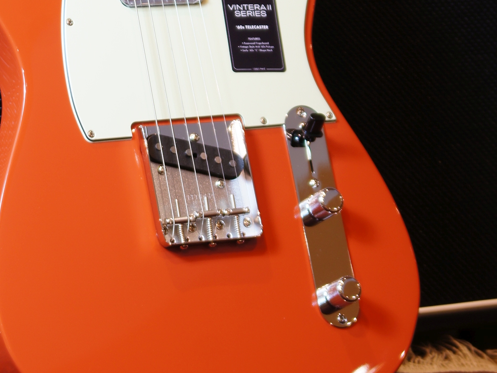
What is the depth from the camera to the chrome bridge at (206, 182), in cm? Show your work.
Opposite edges: (188, 120), (212, 246)
Physical size across the line of sight ~ 8.7 cm
Size in the image = sqrt((212 - 188)**2 + (246 - 120)**2) = 128 px
Focal length ~ 2360 px
Depth = focal length * physical size / size in the image = 2360 * 8.7 / 128 = 160.4 cm
